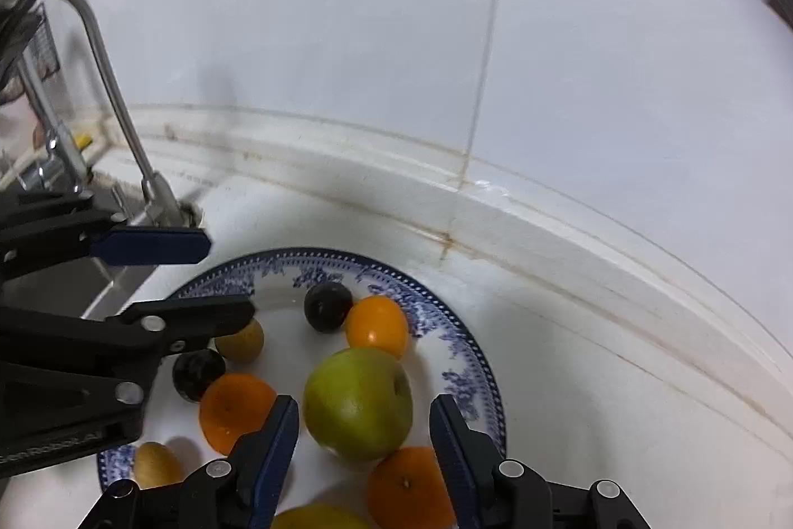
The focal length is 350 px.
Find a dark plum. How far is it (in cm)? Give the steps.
Position in the image: (326, 305)
Edges: (314, 329), (338, 282)
Size in pixels = sqrt((338 - 314)^2 + (329 - 282)^2) = 53 px
Real size: about 2.9 cm
Depth = focal length * real size / size in pixels = 350 * 2.9 / 53 = 19.2 cm
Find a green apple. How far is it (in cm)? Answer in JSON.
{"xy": [359, 401], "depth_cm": 12.7}
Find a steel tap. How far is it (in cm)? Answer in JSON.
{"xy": [119, 104], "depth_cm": 16.5}
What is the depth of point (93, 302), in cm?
46.7
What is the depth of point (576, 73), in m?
0.118
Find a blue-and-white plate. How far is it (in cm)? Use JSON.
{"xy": [476, 368], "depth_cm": 17.1}
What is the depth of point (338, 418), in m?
0.128
